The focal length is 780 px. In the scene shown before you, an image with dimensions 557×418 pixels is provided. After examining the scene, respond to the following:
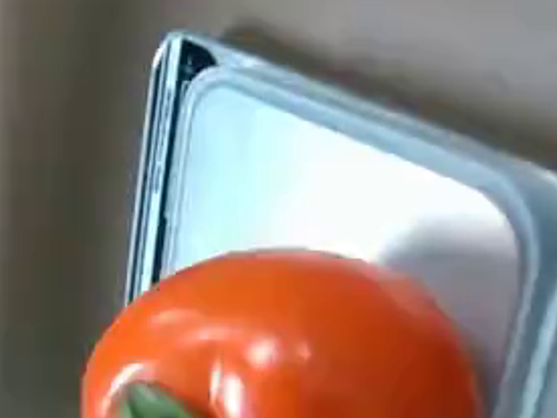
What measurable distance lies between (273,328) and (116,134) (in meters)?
0.252

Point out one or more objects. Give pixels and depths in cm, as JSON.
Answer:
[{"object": "tomato", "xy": [309, 416], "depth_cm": 14.0}]

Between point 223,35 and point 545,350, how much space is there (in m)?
0.190

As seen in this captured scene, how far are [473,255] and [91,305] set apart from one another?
28.4cm

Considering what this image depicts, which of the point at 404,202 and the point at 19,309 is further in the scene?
the point at 19,309

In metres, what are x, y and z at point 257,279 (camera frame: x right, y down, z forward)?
(-0.004, 0.014, 0.158)

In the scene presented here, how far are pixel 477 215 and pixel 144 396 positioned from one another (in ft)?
0.257

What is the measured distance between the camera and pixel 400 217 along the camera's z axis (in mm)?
189

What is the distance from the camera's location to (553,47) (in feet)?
0.631

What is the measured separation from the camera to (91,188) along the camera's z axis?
0.408 meters

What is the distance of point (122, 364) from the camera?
0.162 metres

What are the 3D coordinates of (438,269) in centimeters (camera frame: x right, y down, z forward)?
(3.8, 1.4, 18.1)

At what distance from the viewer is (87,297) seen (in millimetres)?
422

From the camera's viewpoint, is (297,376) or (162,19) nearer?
(297,376)

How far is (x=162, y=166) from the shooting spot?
302mm

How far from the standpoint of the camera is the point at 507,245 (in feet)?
0.539

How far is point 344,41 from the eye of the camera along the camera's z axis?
255 millimetres

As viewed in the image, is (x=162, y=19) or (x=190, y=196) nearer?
(x=190, y=196)
